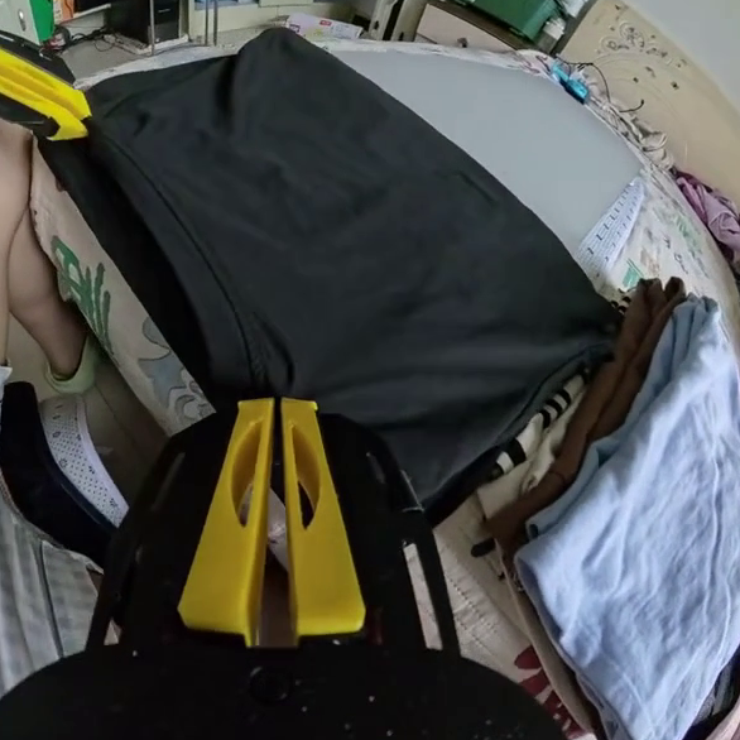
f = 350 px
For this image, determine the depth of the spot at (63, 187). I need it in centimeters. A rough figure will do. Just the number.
27
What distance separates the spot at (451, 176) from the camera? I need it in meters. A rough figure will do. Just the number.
0.41
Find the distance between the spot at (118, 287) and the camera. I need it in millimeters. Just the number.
307
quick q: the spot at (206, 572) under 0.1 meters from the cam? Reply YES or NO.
YES
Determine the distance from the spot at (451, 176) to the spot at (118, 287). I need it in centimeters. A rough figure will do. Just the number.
40
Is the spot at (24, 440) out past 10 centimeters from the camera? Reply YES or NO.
YES
